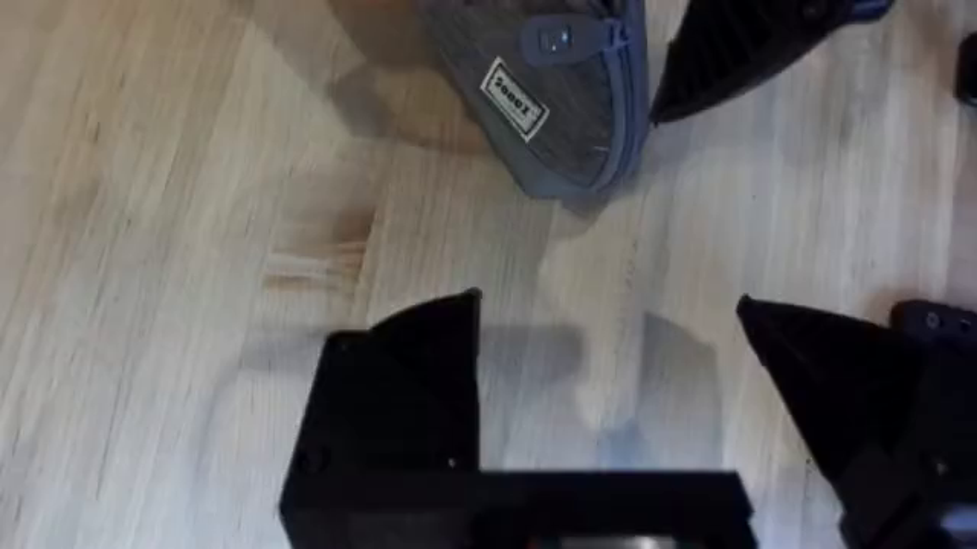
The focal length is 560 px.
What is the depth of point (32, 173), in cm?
28.0
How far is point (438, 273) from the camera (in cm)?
28.9
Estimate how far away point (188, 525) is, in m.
0.26
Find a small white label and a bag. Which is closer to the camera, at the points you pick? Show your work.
Small white label: at (524, 112), depth ≈ 26.3 cm
Bag: at (544, 55), depth ≈ 23.0 cm
Depths: 23.0 < 26.3
Closer to the camera: bag
